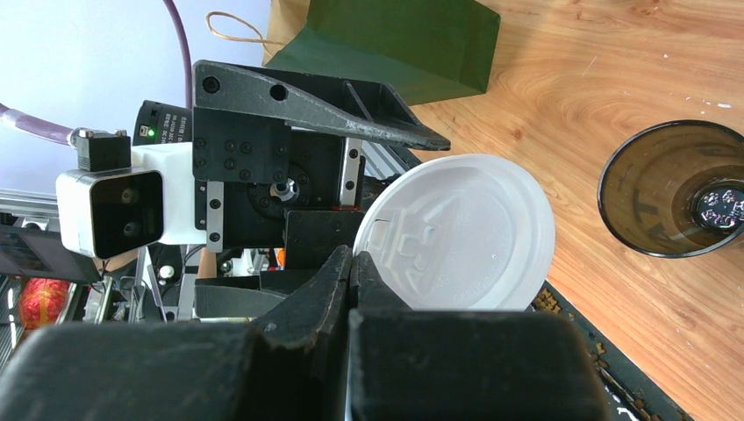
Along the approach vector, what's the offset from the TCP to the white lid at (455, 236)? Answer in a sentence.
It's 1.7 centimetres.
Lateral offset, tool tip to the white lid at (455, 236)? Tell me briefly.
Looks like 4.5 centimetres right.
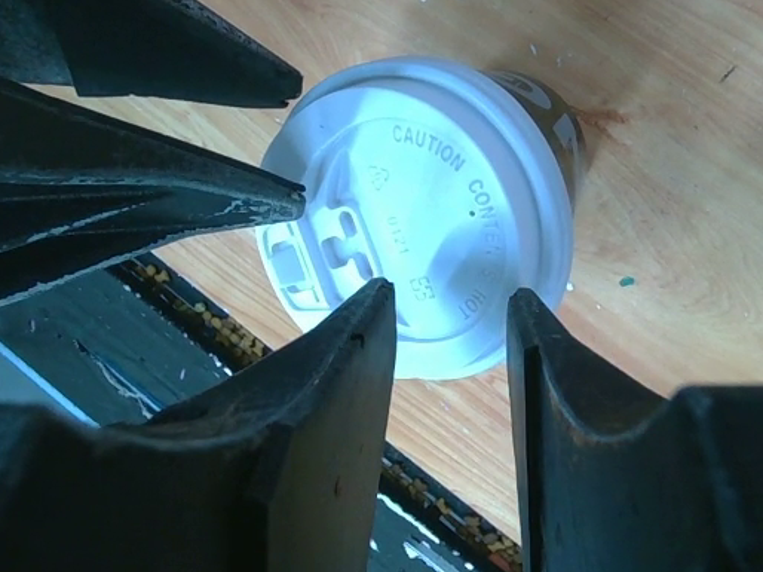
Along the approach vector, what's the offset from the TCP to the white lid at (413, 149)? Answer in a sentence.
It's 2.8 centimetres.
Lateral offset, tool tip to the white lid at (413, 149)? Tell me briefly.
Looks like 0.9 centimetres left.
